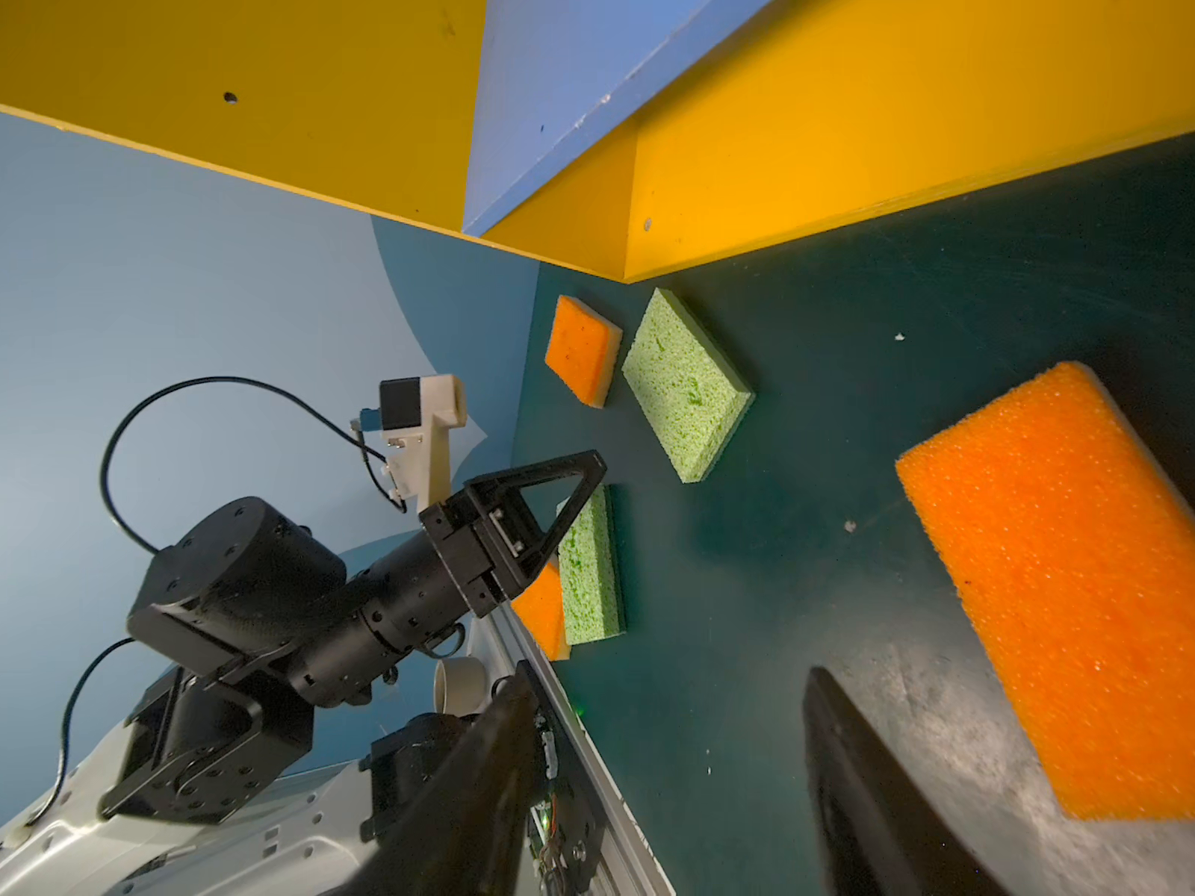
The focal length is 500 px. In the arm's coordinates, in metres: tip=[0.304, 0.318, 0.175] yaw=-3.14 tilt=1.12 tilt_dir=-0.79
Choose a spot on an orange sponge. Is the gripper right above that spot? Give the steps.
Orange sponge: at (1178, 717)
Spot straight below the gripper: (988, 620)
Error right in the image: about 0.043 m
Error up in the image: about -0.018 m
Image right, in the arm's axes = (cos(yaw), sin(yaw)) = (cos(-3.14), sin(-3.14)) = (-1.000, -0.002)
Image up, in the arm's axes = (-sin(yaw), cos(yaw)) = (0.002, -1.000)
Move = error right * image right + error up * image up = 0.043 * (-1.000, -0.002) + (-0.018) * (0.002, -1.000) = (-0.043, 0.018) m
Goal = tip + move = (0.304, 0.318) + (-0.043, 0.018) = (0.261, 0.336) m
Length of the move = sqrt((-0.043)^2 + 0.018^2) = 0.047 m
Lined up (within 0.02 m)? 0.047 >= 0.02, so no
